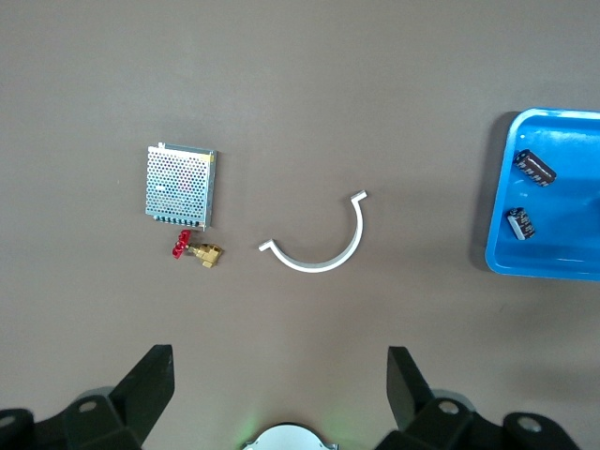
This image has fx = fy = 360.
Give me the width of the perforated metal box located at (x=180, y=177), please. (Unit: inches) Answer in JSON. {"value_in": 4.1}
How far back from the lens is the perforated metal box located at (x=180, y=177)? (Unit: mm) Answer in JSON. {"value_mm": 574}
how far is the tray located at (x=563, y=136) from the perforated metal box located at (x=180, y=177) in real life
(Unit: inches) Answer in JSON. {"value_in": 24.0}
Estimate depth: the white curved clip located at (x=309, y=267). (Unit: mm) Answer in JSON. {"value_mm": 619}
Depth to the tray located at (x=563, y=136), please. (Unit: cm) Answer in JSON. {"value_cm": 57.0}
